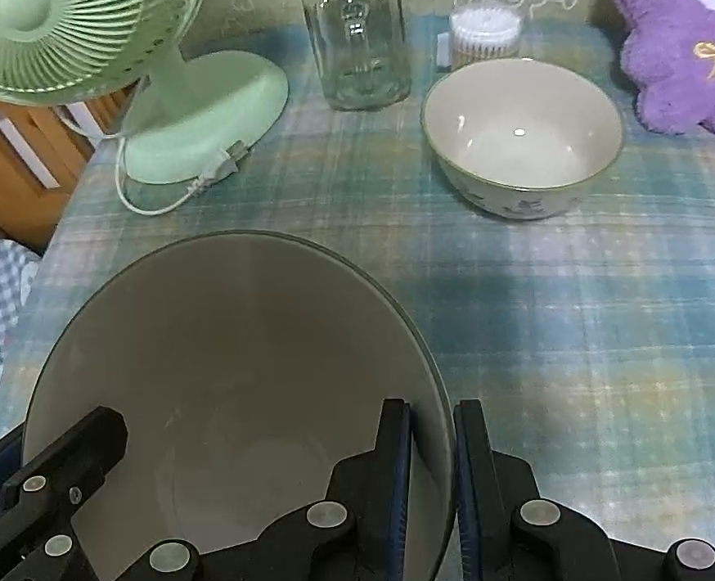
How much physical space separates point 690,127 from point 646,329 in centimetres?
19.3

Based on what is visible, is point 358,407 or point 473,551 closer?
point 473,551

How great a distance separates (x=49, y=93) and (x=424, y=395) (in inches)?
12.63

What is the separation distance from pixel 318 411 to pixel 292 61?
405 millimetres

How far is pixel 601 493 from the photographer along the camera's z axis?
229mm

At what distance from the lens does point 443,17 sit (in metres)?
0.448

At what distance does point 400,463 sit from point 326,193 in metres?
0.293

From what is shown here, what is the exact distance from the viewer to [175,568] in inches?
2.68

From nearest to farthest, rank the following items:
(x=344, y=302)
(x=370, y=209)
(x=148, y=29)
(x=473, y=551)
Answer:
(x=473, y=551) → (x=344, y=302) → (x=148, y=29) → (x=370, y=209)

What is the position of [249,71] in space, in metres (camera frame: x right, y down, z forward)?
(-0.107, -0.203, 0.436)

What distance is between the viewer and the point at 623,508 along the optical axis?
222 millimetres

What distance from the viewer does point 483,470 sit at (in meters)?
0.088

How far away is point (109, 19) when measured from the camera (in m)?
0.238

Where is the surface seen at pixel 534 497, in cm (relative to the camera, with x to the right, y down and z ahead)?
(3.1, 3.7, 8.1)

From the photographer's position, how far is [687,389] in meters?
0.244

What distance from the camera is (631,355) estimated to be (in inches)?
10.36

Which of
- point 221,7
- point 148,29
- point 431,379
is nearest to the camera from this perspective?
point 431,379

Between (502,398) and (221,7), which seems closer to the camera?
(502,398)

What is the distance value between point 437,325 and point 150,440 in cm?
18.6

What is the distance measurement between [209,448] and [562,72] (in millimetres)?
309

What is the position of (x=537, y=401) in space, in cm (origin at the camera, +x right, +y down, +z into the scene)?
(9.8, 6.2, 26.2)

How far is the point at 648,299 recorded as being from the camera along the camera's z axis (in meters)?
0.278

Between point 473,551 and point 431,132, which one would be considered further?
point 431,132
